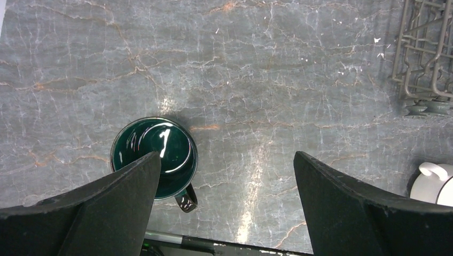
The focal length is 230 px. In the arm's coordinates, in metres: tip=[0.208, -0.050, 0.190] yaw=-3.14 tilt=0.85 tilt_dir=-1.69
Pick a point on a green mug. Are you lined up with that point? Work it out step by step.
Green mug: at (156, 134)
Where the gripper would land if lowered vertically: (211, 136)
Gap right in the picture ≈ -0.075 m
Gap up in the picture ≈ 0.004 m
Picture right, in the arm's axes = (cos(yaw), sin(yaw)) = (cos(-3.14), sin(-3.14)) = (-1.000, -0.002)
Picture up, in the arm's axes = (-sin(yaw), cos(yaw)) = (0.002, -1.000)
Move = gap right × picture right + gap up × picture up = -0.075 × (-1.000, -0.002) + 0.004 × (0.002, -1.000) = (0.075, -0.004) m
Target = tip + move = (0.208, -0.050) + (0.075, -0.004) = (0.283, -0.054) m
Distance to move = √(0.075² + (-0.004)²) = 0.075 m
Lined up (within 0.02 m)? 0.075 ≥ 0.02, so no
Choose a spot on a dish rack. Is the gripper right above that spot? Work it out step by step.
Dish rack: at (422, 73)
Where the gripper would land if lowered vertically: (211, 136)
Gap right in the picture ≈ 0.334 m
Gap up in the picture ≈ 0.094 m
Picture right, in the arm's axes = (cos(yaw), sin(yaw)) = (cos(-3.14), sin(-3.14)) = (-1.000, -0.002)
Picture up, in the arm's axes = (-sin(yaw), cos(yaw)) = (0.002, -1.000)
Move = gap right × picture right + gap up × picture up = 0.334 × (-1.000, -0.002) + 0.094 × (0.002, -1.000) = (-0.334, -0.095) m
Target = tip + move = (0.208, -0.050) + (-0.334, -0.095) = (-0.126, -0.145) m
Distance to move = √((-0.334)² + (-0.095)²) = 0.347 m
Lined up (within 0.02 m)? 0.347 ≥ 0.02, so no
